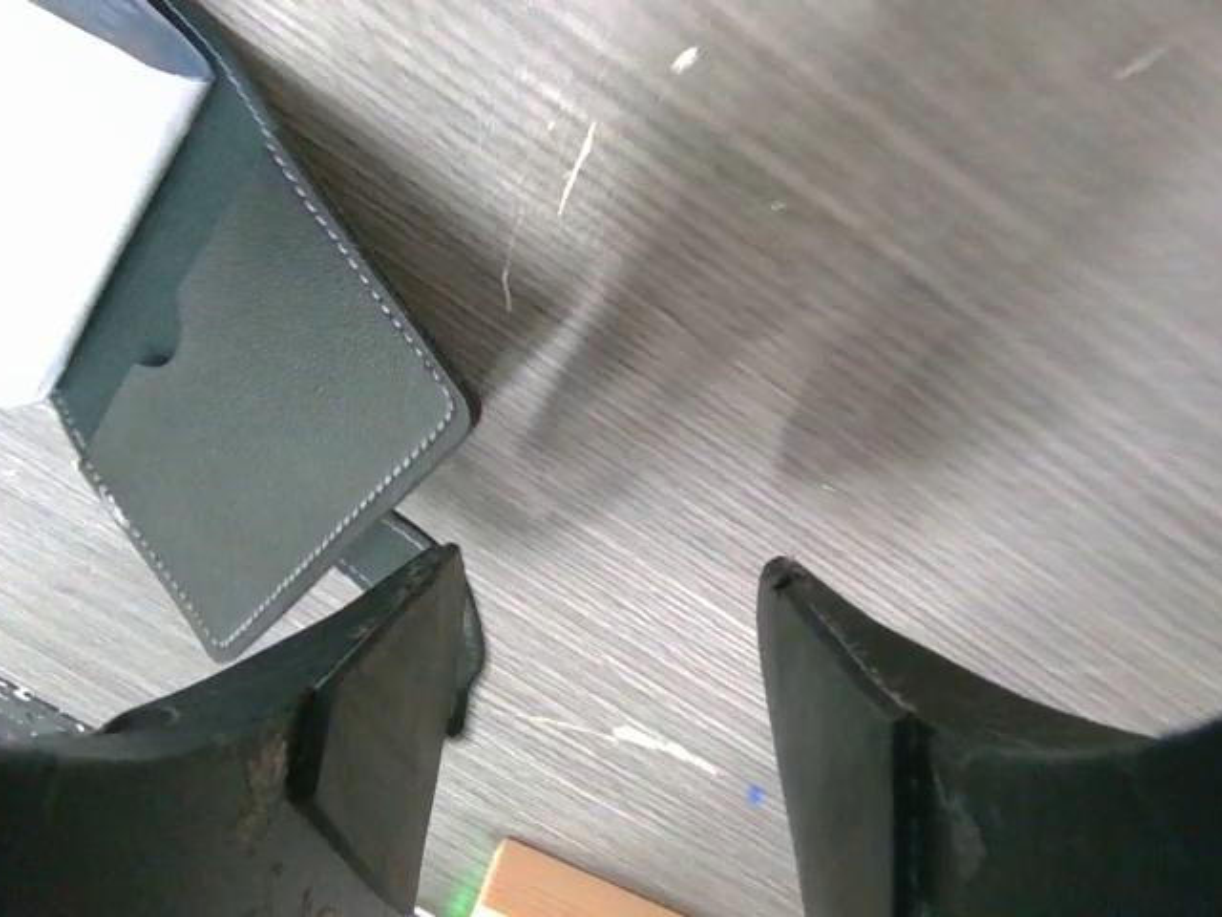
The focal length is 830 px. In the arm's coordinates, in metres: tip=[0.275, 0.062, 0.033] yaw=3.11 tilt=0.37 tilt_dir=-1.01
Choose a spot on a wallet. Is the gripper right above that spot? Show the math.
Wallet: pixel (260, 400)
Going straight down, the gripper lands at: (634, 492)
Offset right in the picture ≈ -0.068 m
Offset up in the picture ≈ 0.024 m
Picture right, in the arm's axes = (cos(yaw), sin(yaw)) = (cos(3.11), sin(3.11)) = (-1.000, 0.032)
Picture up, in the arm's axes = (-sin(yaw), cos(yaw)) = (-0.032, -1.000)
Move = offset right · picture right + offset up · picture up = -0.068 · (-1.000, 0.032) + 0.024 · (-0.032, -1.000) = (0.067, -0.026) m
New position = tip + move = (0.275, 0.062) + (0.067, -0.026) = (0.342, 0.036) m
Distance to move = √(0.067² + (-0.026)²) = 0.072 m
Lined up (within 0.02 m)? 0.072 ≥ 0.02, so no
